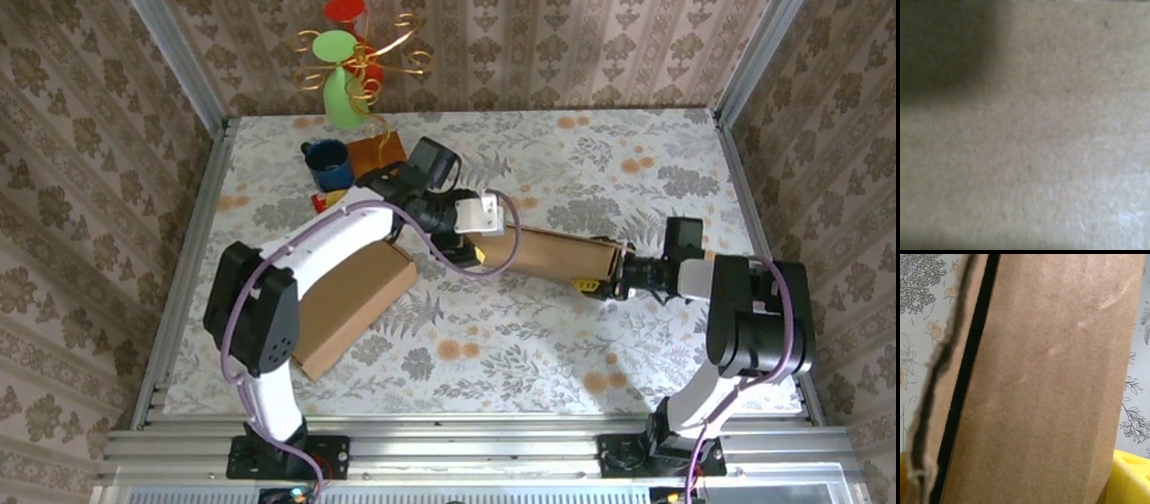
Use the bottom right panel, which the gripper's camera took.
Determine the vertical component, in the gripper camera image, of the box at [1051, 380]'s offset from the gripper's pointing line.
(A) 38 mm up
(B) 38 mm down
(A)
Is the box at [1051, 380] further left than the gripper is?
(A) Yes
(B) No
(B)
